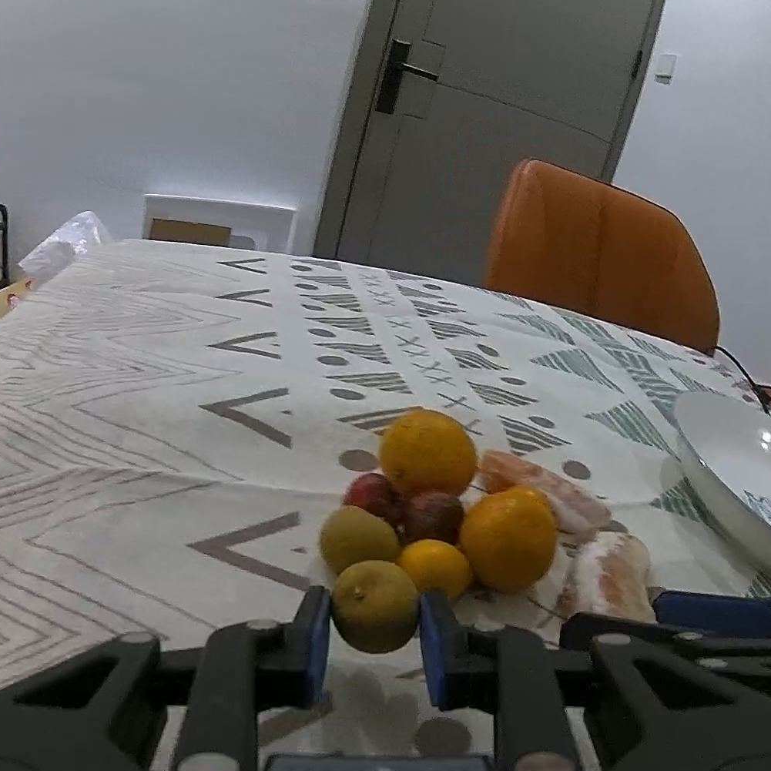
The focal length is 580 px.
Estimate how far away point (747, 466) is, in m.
0.36
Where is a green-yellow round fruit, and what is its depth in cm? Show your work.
Pixel: (372, 595)
Opposite edges: (375, 561), (375, 653)
Size in the image = 653 - 561 = 92 px
Actual size ≈ 2.4 cm
Distance from the camera = focal length × actual size / size in the image = 580 × 2.4 / 92 = 15.1 cm
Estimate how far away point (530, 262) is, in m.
0.73
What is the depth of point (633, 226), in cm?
82.1
